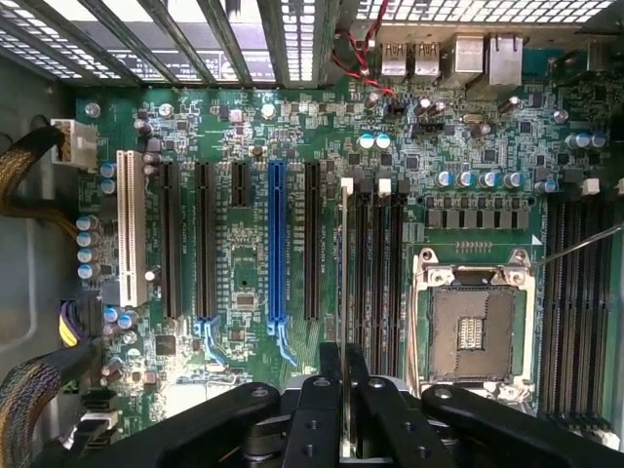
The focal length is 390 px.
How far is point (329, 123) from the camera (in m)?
0.221
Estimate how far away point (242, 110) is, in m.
0.220
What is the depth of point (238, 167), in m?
0.211
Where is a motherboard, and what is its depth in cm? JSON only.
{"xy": [219, 194], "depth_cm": 22.3}
